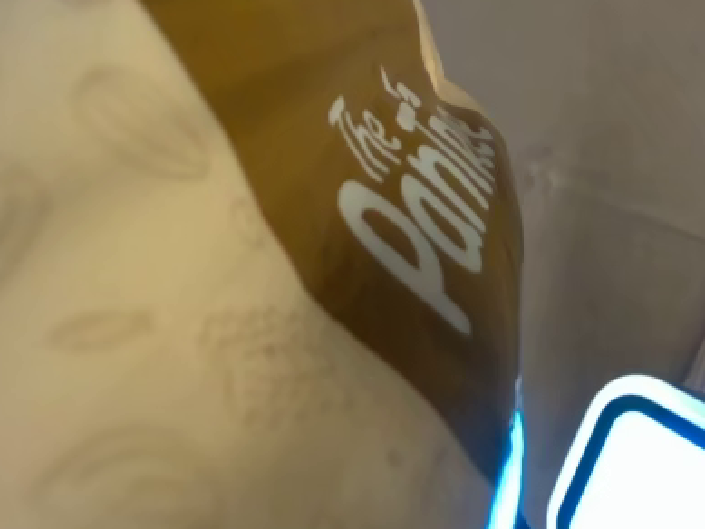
For this image, is the point at 510,51 less than 20 in away from the camera? Yes.
What distance is the point at 658,528 from the camera at? 8.0 in.
Which sits in front relative to the camera, the point at 655,432 or the point at 685,48? The point at 655,432.
What distance separates the point at 666,272 from the camera? 11.3 in.
